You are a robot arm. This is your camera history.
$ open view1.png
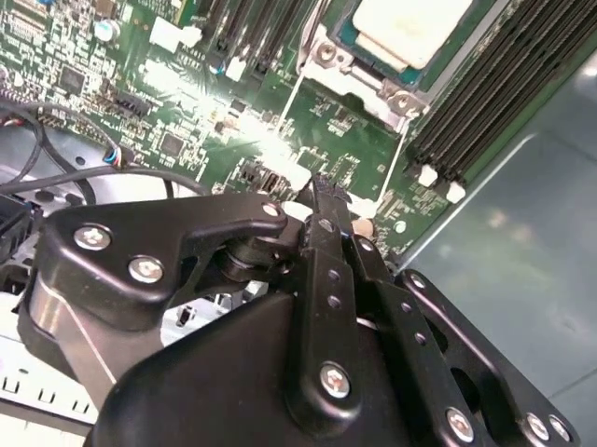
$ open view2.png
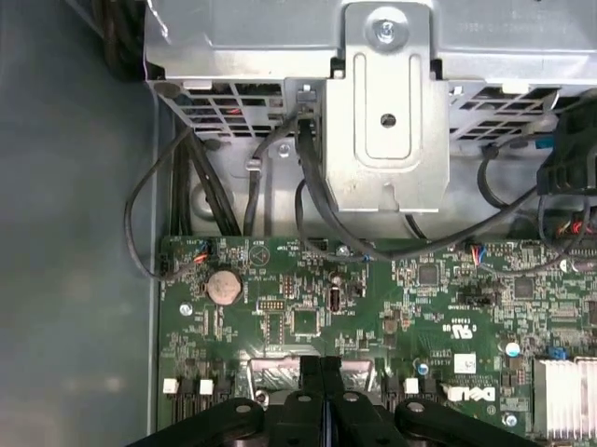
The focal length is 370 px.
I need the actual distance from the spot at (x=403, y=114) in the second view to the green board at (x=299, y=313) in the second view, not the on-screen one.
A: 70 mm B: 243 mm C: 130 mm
C
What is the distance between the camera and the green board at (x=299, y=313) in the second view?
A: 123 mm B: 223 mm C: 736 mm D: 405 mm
B
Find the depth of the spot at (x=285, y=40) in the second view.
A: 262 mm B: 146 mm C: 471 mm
B
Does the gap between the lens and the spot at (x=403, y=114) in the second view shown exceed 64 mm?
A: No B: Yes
B
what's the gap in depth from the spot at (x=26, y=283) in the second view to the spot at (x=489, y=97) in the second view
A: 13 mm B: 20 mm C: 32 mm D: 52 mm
D
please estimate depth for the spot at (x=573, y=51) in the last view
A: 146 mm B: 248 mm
A
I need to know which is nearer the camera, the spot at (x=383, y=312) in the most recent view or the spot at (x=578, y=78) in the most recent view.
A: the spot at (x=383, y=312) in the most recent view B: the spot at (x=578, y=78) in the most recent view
B
